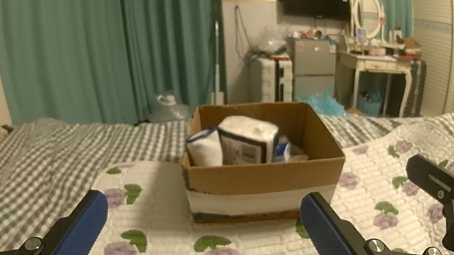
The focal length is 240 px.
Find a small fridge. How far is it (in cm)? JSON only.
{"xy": [313, 56], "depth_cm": 169.4}
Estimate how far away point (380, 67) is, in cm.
162.7
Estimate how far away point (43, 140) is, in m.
0.509
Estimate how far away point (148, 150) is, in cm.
49.3
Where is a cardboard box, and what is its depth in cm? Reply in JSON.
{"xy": [233, 194], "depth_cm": 29.1}
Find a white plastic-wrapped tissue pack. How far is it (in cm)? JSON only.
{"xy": [248, 139], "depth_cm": 31.5}
